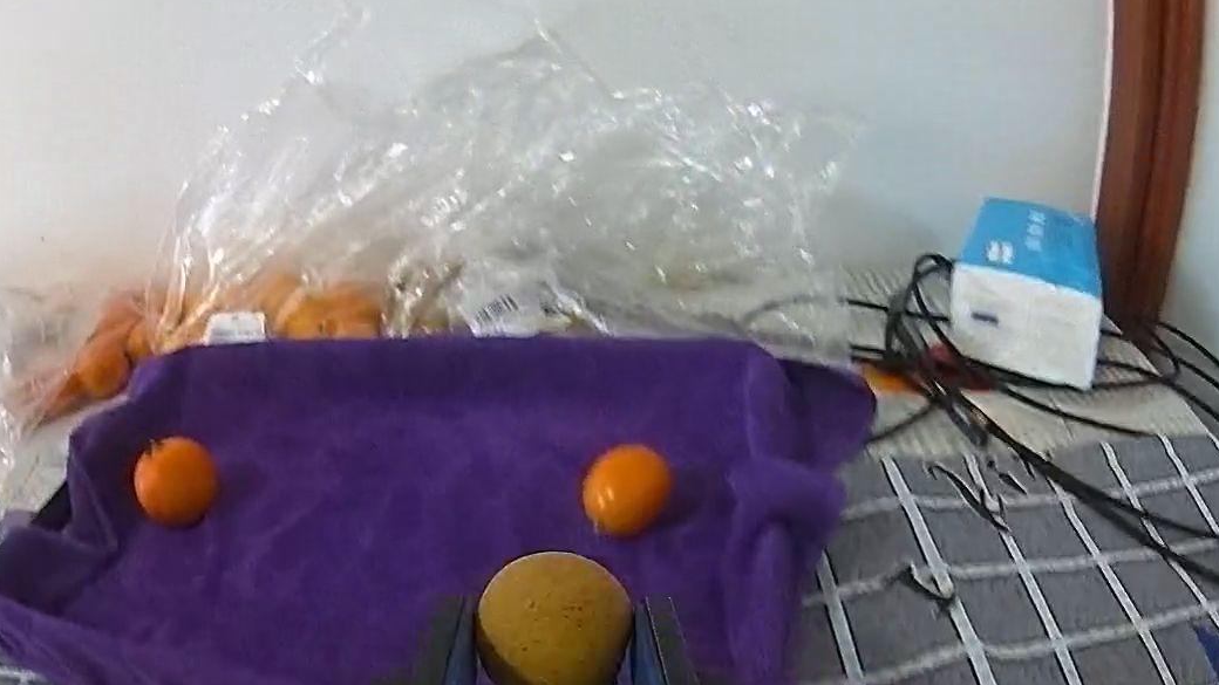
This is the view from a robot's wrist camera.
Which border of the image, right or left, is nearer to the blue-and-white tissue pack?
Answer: Right.
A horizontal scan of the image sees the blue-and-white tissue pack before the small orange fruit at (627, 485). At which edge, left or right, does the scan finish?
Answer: Left.
